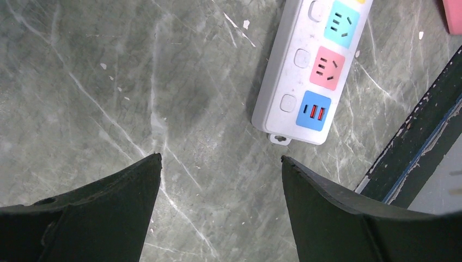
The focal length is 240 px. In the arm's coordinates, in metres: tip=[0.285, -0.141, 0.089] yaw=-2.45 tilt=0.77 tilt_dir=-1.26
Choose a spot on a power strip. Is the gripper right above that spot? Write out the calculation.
Power strip: pixel (310, 71)
Spot straight below the gripper: (195, 135)
Offset right in the image ≈ 0.103 m
Offset up in the image ≈ 0.062 m
Image right, in the arm's axes = (cos(yaw), sin(yaw)) = (cos(-2.45), sin(-2.45)) = (-0.770, -0.638)
Image up, in the arm's axes = (-sin(yaw), cos(yaw)) = (0.638, -0.770)
Move = offset right · image right + offset up · image up = 0.103 · (-0.770, -0.638) + 0.062 · (0.638, -0.770) = (-0.040, -0.113) m
Goal = tip + move = (0.285, -0.141) + (-0.040, -0.113) = (0.245, -0.254) m
Length of the move = √((-0.040)² + (-0.113)²) = 0.120 m
Lined up (within 0.02 m)? 0.120 ≥ 0.02, so no
